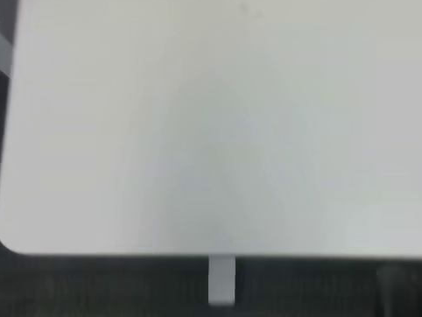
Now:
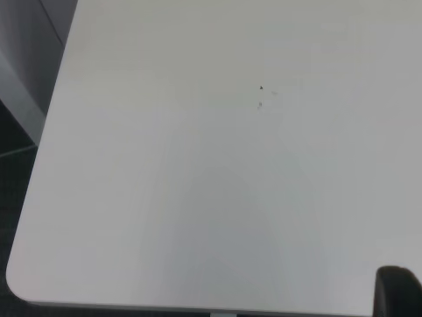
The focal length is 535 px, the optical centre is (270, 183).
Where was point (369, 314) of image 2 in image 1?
[367, 254]
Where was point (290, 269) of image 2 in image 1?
[285, 211]
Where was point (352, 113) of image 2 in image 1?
[345, 39]
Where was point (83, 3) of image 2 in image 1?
out of view
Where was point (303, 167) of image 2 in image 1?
[295, 102]
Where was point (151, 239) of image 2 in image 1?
[142, 186]
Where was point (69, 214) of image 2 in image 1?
[54, 164]
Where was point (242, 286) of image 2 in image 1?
[237, 231]
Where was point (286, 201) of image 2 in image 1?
[279, 140]
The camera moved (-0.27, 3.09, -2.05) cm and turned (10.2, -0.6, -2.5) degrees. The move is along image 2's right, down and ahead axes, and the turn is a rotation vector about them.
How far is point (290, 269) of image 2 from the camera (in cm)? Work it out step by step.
Same point in image 1: (285, 211)
Lens distortion: small
Corrected for the turn = (285, 211) rotated by (-10.2, 0.6, 2.5) degrees = (288, 309)
Disparity in y = 309 - 269 = 40 px
Pixels from centre = 309 - 183 = 126 px
Depth = (focal length · move down - pixels from centre · move ahead) / disparity = (535 · 3.09 - 126 · (-2.05)) / 40 = (1653.15 - (-258.3)) / 40 = 1911.45 / 40 = 47.8 cm
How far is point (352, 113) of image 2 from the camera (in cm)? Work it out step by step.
Same point in image 1: (345, 39)
Lens distortion: small
Corrected for the turn = (345, 39) rotated by (-10.2, 0.6, 2.5) degrees = (352, 141)
Disparity in y = 141 - 113 = 28 px
Pixels from centre = 141 - 183 = -42 px
Depth = (focal length · move down - pixels from centre · move ahead) / disparity = (535 · 3.09 - (-42) · (-2.05)) / 28 = (1653.15 - 86.1) / 28 = 1567.05 / 28 = 56.0 cm
